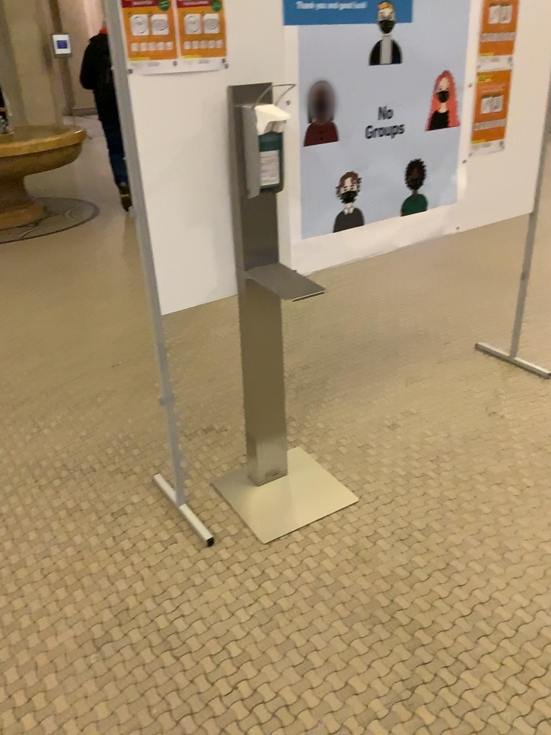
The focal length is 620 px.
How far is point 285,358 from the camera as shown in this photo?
3.25 metres

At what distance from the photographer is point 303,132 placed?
1936 mm

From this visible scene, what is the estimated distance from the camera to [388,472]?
7.71 feet

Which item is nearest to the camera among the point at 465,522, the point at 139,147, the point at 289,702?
the point at 289,702

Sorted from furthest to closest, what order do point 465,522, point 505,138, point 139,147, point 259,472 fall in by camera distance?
point 505,138, point 259,472, point 465,522, point 139,147

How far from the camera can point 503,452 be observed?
2.42 m

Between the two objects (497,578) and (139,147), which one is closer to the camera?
(139,147)

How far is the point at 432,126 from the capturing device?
2.25 meters

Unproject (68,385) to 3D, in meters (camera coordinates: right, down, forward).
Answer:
(-1.02, 0.09, 3.08)

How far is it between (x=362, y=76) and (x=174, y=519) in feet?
5.24

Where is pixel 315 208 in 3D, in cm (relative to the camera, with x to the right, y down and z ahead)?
(13, -53, 207)

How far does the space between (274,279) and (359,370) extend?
121 cm

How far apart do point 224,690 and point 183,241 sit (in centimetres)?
122

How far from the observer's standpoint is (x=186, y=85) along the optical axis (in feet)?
5.44

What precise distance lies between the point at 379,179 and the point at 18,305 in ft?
9.25

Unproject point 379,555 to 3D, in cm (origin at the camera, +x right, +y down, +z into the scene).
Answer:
(33, 59, 197)

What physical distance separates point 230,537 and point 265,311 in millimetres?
756

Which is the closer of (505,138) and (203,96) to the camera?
(203,96)

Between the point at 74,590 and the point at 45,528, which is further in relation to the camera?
the point at 45,528

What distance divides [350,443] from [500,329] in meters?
1.43

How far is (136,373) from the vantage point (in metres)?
3.16

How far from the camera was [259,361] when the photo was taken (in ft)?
6.90

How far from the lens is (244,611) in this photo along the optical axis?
179 cm
